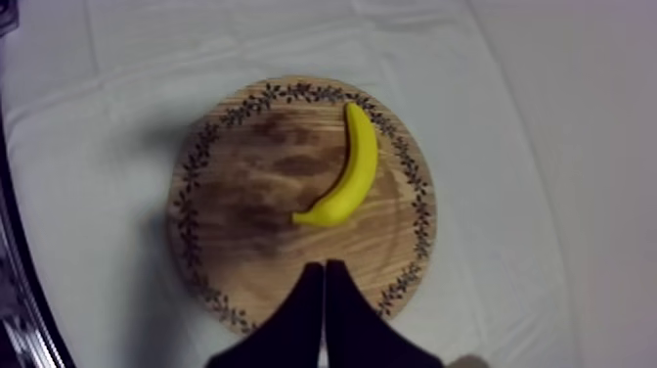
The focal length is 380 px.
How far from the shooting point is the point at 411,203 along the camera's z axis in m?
0.450

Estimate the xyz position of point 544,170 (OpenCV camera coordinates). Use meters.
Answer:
(0.326, -0.024, 0.545)

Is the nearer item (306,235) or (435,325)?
(306,235)

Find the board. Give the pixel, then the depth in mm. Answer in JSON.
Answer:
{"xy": [245, 196], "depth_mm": 394}

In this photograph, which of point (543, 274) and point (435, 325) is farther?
point (543, 274)

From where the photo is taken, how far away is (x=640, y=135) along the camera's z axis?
16.24 inches

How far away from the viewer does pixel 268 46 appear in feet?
1.380

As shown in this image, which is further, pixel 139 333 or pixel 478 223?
pixel 478 223

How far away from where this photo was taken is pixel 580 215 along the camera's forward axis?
1.691ft

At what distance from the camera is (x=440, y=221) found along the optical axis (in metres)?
0.470

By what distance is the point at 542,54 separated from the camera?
504 mm

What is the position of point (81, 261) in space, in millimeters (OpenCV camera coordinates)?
(-269, 80, 325)

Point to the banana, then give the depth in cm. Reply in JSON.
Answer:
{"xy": [343, 181], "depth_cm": 40.6}

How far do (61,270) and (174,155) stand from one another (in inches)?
7.11

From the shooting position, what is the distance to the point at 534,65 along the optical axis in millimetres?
518

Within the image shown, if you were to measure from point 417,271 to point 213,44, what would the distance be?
0.357 metres

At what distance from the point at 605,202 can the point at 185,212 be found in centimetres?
57.4

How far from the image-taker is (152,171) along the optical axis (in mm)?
363

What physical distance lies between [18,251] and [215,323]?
0.240 m
